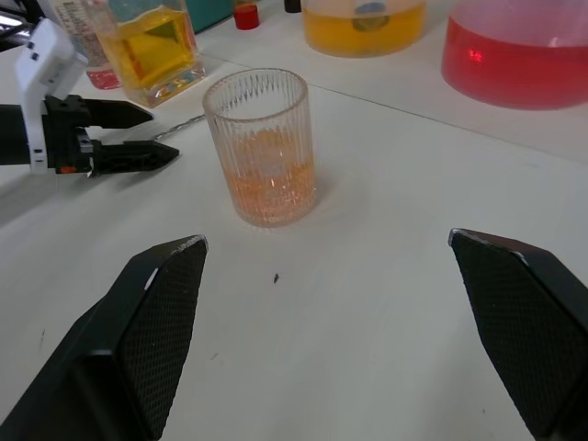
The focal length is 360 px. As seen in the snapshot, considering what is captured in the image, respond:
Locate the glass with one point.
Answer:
(265,158)

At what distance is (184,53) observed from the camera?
1.387ft

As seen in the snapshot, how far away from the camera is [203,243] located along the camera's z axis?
9.6 centimetres

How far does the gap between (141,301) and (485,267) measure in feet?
0.252

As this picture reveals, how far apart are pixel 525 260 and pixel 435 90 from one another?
364mm

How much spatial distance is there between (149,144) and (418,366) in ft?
0.912

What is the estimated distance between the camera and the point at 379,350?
0.658 feet

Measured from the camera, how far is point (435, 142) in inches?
12.81

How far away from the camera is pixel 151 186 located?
0.319m

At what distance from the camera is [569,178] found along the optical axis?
276mm

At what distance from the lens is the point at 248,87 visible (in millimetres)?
256

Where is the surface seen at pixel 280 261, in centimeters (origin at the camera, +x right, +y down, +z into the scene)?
(-0.9, 3.1, 25.2)

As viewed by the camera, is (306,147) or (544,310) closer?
(544,310)

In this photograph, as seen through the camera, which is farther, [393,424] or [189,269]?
[393,424]

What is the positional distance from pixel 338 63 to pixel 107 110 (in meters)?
0.276

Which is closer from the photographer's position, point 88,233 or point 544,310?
point 544,310

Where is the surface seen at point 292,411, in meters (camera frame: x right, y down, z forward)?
(0.000, 0.099, 0.184)

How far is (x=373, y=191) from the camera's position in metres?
0.290
